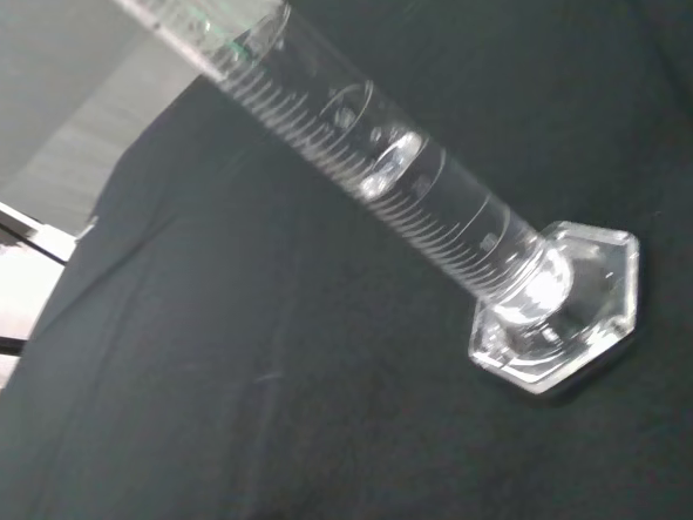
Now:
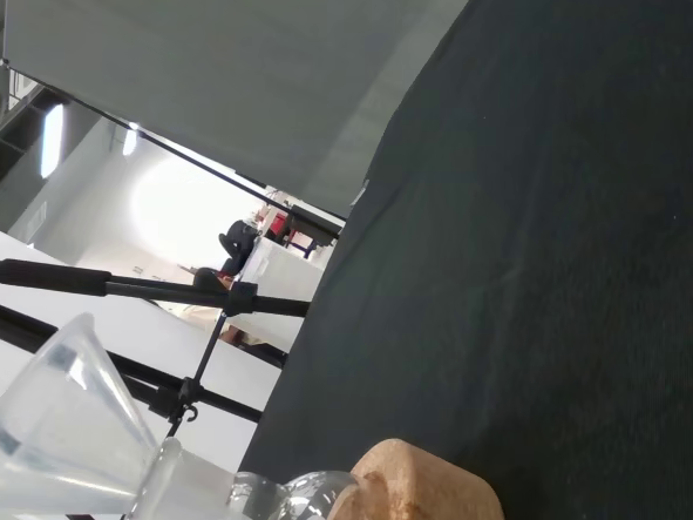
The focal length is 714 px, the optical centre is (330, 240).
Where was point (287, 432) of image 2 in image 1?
[6, 490]
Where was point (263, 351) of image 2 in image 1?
out of view
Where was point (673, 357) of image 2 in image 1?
[403, 483]
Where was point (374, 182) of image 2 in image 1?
[105, 221]
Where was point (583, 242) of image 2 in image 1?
[334, 366]
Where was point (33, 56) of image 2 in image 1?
out of view
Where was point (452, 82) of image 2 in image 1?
[197, 147]
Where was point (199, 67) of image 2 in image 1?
out of view
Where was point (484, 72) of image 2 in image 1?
[234, 154]
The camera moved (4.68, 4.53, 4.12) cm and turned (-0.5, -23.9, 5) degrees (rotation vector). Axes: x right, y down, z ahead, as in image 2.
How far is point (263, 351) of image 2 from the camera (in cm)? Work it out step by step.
Same point in image 1: out of view, so can't triangulate
Depth: about 286.7 cm
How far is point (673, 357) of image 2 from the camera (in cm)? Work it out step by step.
Same point in image 1: (403, 483)
Lens distortion: small
Without the rotation = (403, 483) rotated by (0.5, 23.9, -5) degrees = (762, 490)
Disparity in y = 490 - 357 = 133 px
Pixels from centre = 490 - 240 = 250 px
Depth = (focal length * move down - pixels from centre * move ahead) / disparity = (714 * 4.53 - 250 * 4.12) / 133 = (3234.42 - 1030) / 133 = 2204.42 / 133 = 16.6 cm
